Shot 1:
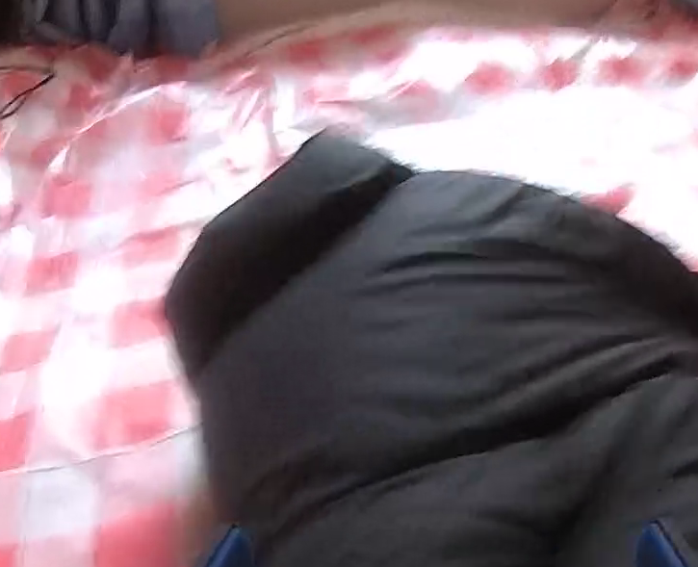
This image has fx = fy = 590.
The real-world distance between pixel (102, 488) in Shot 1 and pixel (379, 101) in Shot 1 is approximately 484 mm.
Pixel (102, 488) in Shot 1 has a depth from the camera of 302 mm.
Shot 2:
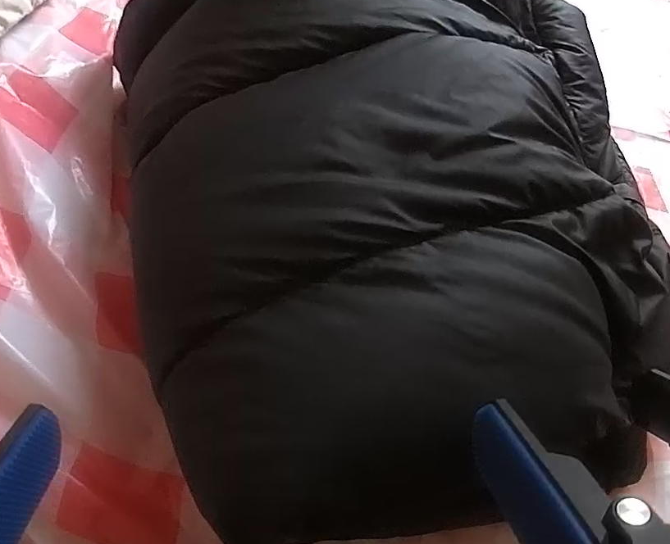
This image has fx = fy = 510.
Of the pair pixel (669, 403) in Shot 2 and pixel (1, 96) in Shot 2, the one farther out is pixel (1, 96) in Shot 2.
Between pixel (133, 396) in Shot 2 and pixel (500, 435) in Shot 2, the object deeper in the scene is pixel (133, 396) in Shot 2.
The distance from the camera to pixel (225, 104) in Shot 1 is 642 mm.
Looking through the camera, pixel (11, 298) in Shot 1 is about 451 mm away.
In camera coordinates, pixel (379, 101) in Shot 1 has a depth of 631 mm.
